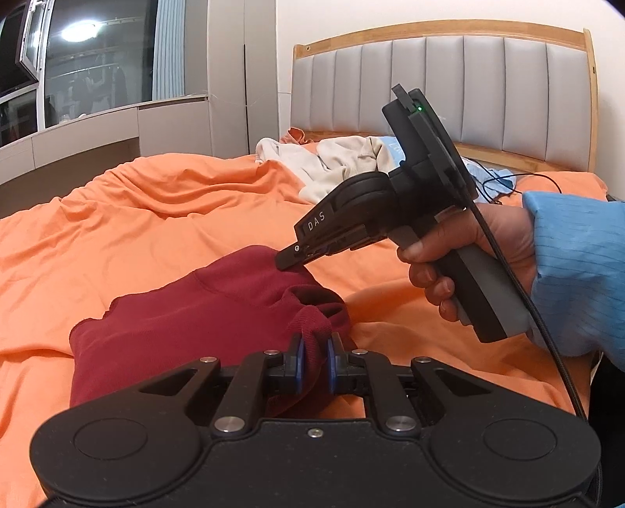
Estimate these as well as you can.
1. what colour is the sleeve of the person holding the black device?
light blue
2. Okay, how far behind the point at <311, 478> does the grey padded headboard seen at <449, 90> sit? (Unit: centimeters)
The extra depth of the grey padded headboard seen at <449, 90> over the point at <311, 478> is 79.3 cm.
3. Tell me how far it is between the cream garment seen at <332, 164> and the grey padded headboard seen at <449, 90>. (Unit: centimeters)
The segment joining the cream garment seen at <332, 164> and the grey padded headboard seen at <449, 90> has a length of 57.4 cm.
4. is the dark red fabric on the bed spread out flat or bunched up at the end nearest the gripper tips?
it's bunched up at that end.
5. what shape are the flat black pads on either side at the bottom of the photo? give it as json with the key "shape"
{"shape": "round"}
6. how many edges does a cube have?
a cube has 12 edges.
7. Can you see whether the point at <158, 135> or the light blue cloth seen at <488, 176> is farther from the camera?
Of the point at <158, 135> and the light blue cloth seen at <488, 176>, the more distant from the viewpoint is the point at <158, 135>.
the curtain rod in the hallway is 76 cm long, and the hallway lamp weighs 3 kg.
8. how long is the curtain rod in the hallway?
the curtain rod in the hallway is 76 cm long.
